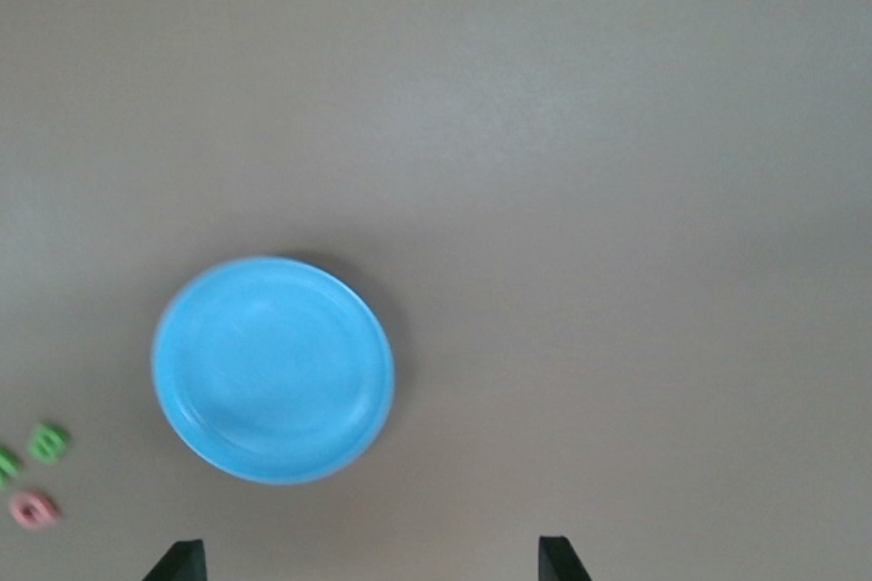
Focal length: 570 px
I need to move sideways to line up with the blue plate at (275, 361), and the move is 10.2cm to the left.
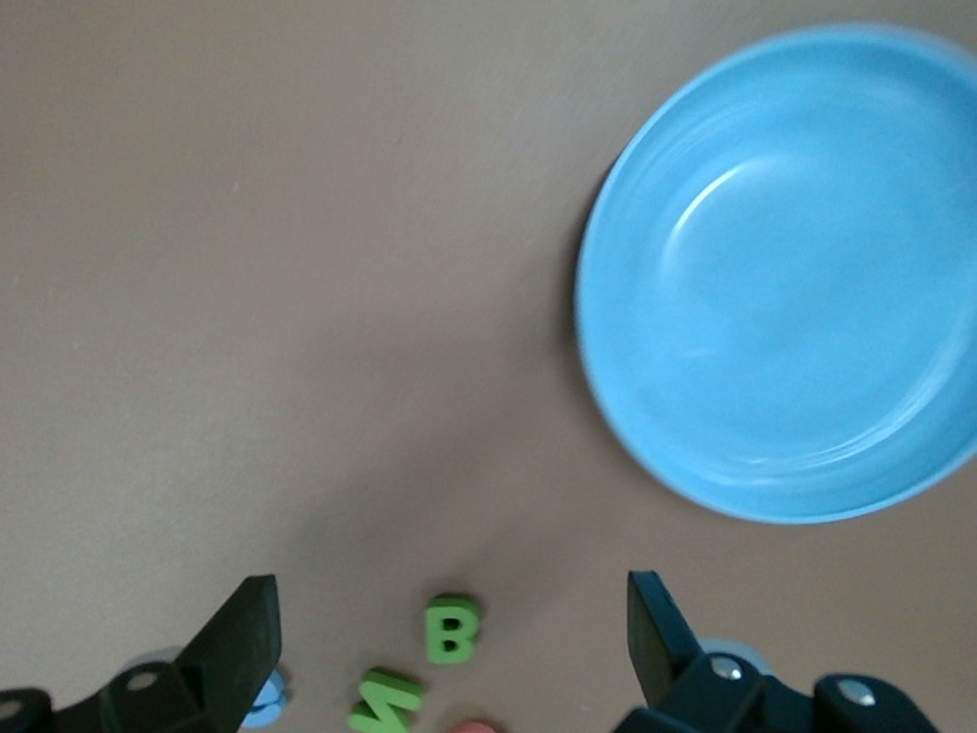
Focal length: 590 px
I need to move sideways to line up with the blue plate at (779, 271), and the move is 13.7cm to the right.
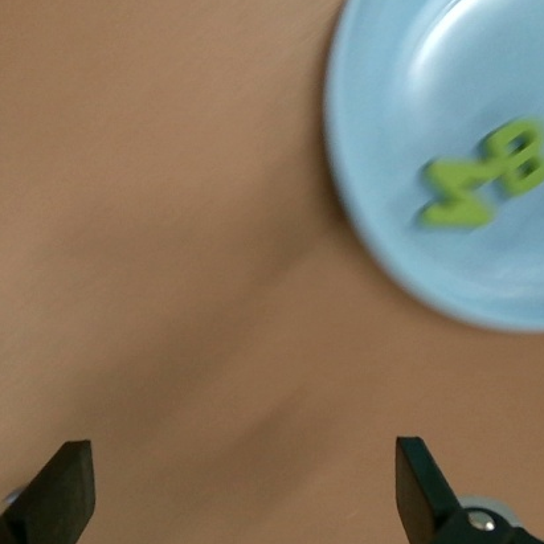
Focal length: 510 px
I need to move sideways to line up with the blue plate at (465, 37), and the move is 9.3cm to the right.
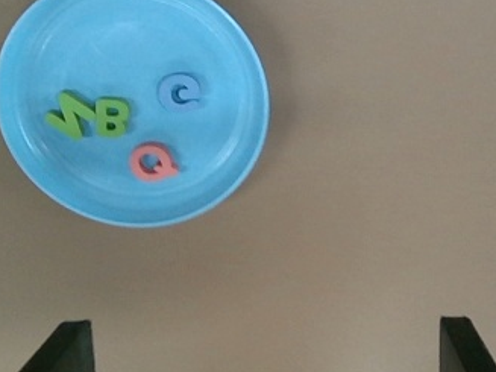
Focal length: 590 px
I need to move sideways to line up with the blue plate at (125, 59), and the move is 12.2cm to the left.
